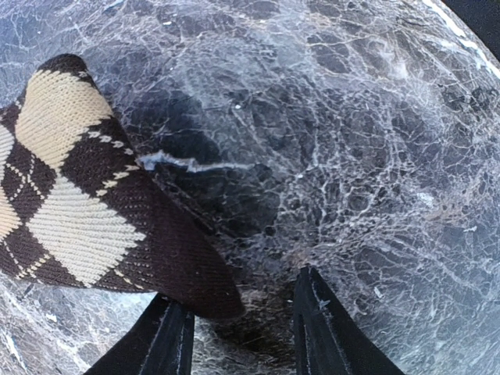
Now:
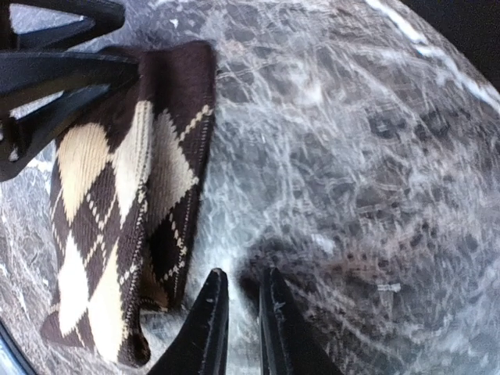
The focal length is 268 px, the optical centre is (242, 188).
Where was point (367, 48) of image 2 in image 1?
[430, 36]
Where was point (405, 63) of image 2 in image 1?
[455, 51]
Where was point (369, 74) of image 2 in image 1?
[435, 57]
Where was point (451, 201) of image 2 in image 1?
[497, 156]
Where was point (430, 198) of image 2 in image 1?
[485, 153]
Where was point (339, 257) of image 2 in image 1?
[437, 209]
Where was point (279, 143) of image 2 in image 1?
[381, 110]
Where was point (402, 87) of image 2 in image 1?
[457, 69]
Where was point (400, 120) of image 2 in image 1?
[460, 94]
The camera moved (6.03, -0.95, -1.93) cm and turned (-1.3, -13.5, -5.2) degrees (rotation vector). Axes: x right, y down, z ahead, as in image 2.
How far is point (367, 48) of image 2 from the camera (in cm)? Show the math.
In image 1: (430, 36)
Lens distortion: too large to triangulate
Depth ≈ 8.0 cm
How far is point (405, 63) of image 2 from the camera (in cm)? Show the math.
In image 1: (455, 51)
Lens distortion: too large to triangulate
Depth ≈ 7.6 cm
